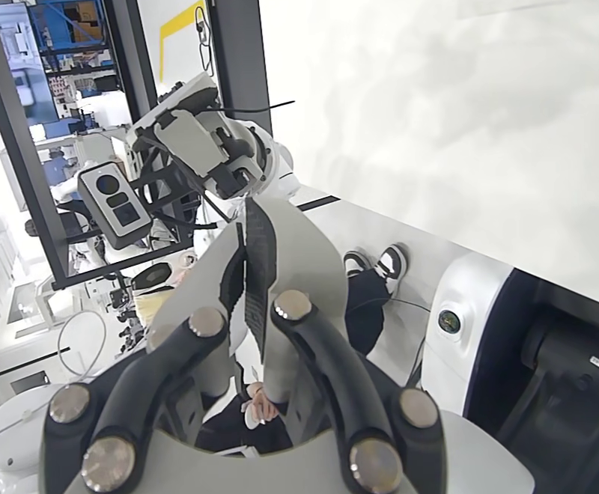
From the camera's point of view, is the spot at pixel x=52, y=479 or the spot at pixel x=5, y=418 farther away?
Answer: The spot at pixel x=5, y=418, I'd say.
What's the camera depth reading for the spot at pixel x=501, y=403 in cm?
Answer: Estimated at 79.4 cm.
In this picture, how far from the camera is the spot at pixel x=423, y=102 in cm?
Answer: That's 38.2 cm.
From this vantage point, how far off is the spot at pixel x=465, y=347 in cm?
Answer: Somewhere near 75.3 cm.
